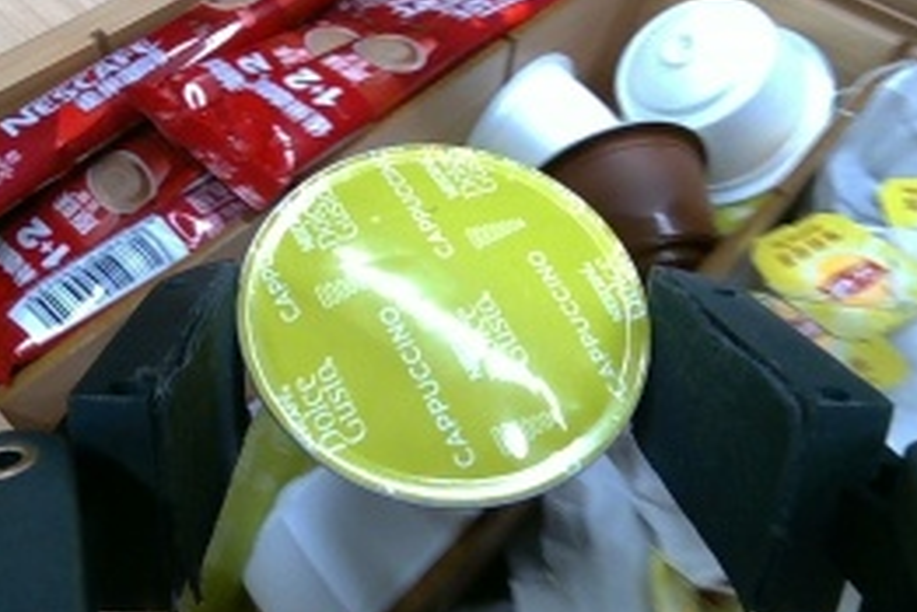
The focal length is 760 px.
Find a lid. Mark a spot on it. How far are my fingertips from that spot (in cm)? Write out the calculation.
Where the fingertips would meet: at (440, 341), depth ~ 11.2 cm
Lid: at (446, 323), depth ~ 8.4 cm
Ahead = object depth - fingertip depth = 8.4 - 11.2 = -2.8 cm
Right of the fingertips ~ -0.2 cm
Down from the fingertips ~ -0.4 cm
Distance = sqrt(ahead**2 + right**2 + down**2) = sqrt((-2.8)**2 + (-0.2)**2 + (-0.4)**2) = 2.8 cm
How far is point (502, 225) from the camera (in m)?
0.091
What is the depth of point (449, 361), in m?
0.081
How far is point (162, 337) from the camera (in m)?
0.076
